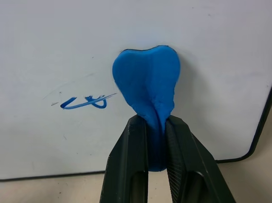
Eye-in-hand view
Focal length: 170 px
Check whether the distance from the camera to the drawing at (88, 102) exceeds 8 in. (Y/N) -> N.
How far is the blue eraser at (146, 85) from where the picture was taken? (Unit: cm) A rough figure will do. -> 9 cm.
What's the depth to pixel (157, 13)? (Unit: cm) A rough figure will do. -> 9 cm.
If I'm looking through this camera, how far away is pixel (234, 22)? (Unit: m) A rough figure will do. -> 0.09 m.
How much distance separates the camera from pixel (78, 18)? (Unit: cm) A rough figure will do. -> 9 cm.
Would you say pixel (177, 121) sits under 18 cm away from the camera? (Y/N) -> Y.
